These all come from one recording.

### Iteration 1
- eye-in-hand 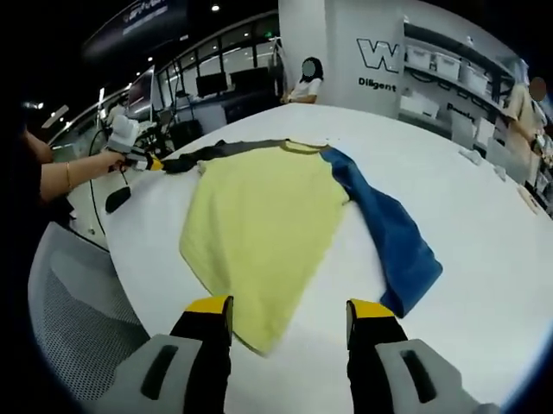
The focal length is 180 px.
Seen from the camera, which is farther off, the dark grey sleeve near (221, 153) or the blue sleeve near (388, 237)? The dark grey sleeve is farther.
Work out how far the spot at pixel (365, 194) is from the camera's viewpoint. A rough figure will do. 11 inches, roughly.
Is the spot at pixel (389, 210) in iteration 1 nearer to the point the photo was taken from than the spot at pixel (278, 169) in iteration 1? Yes.
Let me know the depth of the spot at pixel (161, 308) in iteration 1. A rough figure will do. Approximately 7 inches.

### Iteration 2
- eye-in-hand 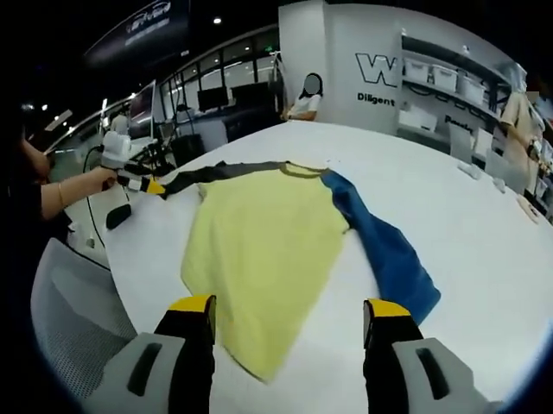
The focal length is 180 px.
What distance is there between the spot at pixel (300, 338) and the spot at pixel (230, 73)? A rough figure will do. The distance is about 181 inches.

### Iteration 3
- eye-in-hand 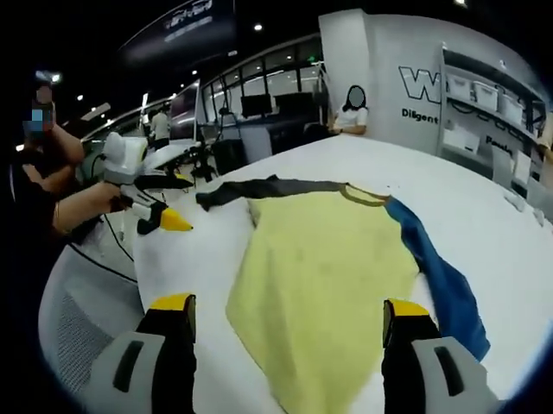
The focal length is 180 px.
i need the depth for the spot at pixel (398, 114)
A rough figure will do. About 73 inches from the camera.
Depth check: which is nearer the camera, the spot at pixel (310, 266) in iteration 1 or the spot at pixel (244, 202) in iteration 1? The spot at pixel (310, 266) in iteration 1, it seems.
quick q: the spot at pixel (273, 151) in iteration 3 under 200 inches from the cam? Yes.

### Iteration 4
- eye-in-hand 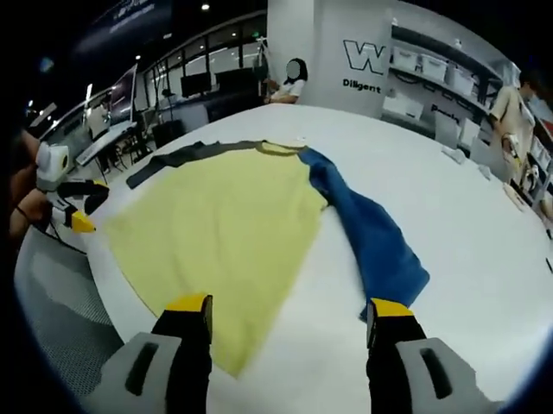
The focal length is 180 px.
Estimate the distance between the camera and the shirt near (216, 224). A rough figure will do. About 10 inches from the camera.
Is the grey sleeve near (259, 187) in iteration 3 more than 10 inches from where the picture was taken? Yes.
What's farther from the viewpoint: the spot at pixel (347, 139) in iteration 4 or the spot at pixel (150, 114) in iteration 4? That's the spot at pixel (150, 114) in iteration 4.
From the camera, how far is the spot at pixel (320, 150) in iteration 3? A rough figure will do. Around 30 inches.
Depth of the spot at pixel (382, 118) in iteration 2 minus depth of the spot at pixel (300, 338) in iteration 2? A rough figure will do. It's 73 inches deeper.
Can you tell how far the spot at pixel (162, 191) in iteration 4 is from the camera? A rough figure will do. 12 inches or so.
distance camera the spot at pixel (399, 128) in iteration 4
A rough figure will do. That's 29 inches.
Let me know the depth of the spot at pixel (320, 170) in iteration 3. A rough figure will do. That's 22 inches.
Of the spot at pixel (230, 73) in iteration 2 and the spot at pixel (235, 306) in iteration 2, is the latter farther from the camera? No.
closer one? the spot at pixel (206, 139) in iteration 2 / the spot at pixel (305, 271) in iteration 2 The spot at pixel (305, 271) in iteration 2 is the nearer one.
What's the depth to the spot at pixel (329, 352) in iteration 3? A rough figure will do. About 6 inches from the camera.
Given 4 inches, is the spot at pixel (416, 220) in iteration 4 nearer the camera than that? No.
